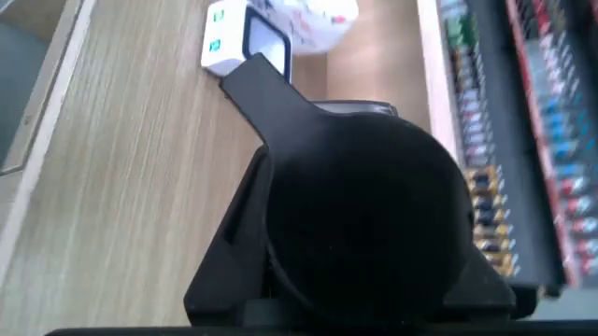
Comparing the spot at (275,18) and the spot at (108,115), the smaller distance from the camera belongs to the spot at (108,115).
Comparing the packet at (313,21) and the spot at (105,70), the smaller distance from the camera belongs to the spot at (105,70).
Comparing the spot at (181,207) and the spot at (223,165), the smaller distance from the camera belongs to the spot at (181,207).
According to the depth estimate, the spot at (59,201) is 23 centimetres from the camera.
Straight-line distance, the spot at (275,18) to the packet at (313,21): 6 centimetres.
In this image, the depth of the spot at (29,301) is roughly 21 centimetres.
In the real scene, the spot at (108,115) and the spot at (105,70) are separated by 4 centimetres, point to point.
